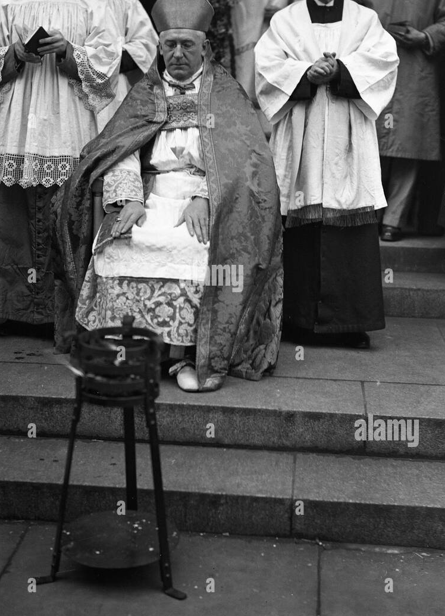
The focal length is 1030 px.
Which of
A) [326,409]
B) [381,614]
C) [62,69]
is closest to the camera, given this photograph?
[381,614]

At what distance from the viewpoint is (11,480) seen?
4.29 m

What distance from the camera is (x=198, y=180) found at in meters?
5.07

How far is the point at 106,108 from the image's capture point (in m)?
5.68

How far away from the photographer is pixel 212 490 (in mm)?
4225

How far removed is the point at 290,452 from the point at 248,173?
1.37 metres

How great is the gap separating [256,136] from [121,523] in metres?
2.10

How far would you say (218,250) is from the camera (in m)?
4.86

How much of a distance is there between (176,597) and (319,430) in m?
1.14

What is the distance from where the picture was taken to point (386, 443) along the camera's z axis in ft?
14.8

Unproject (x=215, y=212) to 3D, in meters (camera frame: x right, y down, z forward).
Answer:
(-0.03, -0.45, 4.85)

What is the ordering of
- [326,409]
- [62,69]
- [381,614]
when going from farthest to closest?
1. [62,69]
2. [326,409]
3. [381,614]

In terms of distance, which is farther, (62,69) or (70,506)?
(62,69)

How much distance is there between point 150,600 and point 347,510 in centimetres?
93

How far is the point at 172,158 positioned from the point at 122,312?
2.80ft

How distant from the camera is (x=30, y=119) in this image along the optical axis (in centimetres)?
548

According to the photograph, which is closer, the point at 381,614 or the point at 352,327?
the point at 381,614

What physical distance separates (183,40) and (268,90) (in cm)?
59

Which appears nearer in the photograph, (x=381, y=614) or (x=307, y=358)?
(x=381, y=614)

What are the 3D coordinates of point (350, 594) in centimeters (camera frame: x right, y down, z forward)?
(47, 105, 381)

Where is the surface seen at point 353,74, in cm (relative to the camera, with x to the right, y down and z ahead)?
(66, -118, 523)

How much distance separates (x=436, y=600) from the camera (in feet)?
12.4

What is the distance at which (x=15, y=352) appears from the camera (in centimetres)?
534
